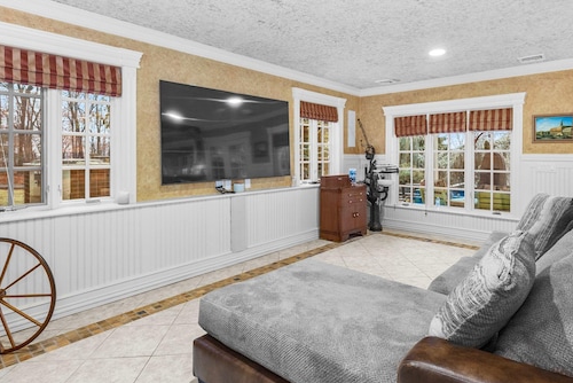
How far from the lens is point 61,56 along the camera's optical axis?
9.80 feet

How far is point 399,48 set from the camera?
151 inches

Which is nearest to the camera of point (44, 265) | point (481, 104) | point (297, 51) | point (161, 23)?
point (44, 265)

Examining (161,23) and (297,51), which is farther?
(297,51)

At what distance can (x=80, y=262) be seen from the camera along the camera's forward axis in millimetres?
3041

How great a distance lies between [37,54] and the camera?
287 cm

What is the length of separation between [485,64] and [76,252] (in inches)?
203

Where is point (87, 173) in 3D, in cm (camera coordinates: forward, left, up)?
(332, 184, 18)

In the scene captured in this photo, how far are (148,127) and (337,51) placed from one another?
2290mm

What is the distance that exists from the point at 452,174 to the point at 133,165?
182 inches

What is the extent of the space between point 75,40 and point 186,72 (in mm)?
1068

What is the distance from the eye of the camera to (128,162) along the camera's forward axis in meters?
3.43

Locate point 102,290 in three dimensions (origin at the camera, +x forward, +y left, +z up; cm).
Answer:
(318, 160, -86)

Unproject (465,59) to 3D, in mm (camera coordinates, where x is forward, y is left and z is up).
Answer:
(4166, -2292, 1691)

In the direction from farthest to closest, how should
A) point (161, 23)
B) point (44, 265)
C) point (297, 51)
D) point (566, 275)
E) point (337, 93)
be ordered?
point (337, 93) → point (297, 51) → point (161, 23) → point (44, 265) → point (566, 275)

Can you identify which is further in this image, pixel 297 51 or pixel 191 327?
pixel 297 51

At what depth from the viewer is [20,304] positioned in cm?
279

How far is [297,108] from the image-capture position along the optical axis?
5.10 m

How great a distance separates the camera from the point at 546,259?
4.99 ft

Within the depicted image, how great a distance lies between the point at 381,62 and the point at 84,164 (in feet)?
11.8

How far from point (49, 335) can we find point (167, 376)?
1.15 metres

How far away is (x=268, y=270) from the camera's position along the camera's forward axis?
3974 millimetres

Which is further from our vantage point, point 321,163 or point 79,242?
point 321,163
